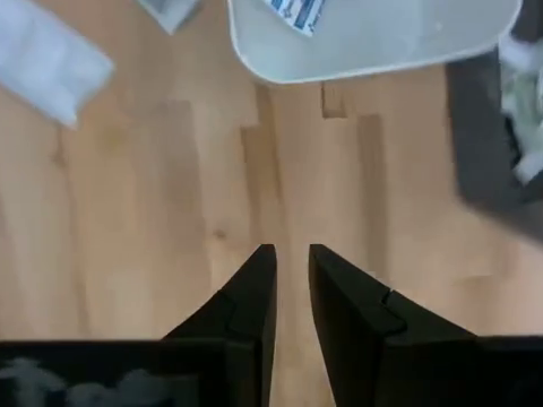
The white tray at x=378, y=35: how far in front of the fingers, along the direction the hand points?
Answer: 17.1 centimeters
how far r the fingers from the blue-striped packet at x=298, y=17
Answer: 18.3 centimeters
The knuckle fabric bandage packet at x=16, y=43: how far in front of the fingers, along the direction the hand points?
Answer: 15.5 centimeters
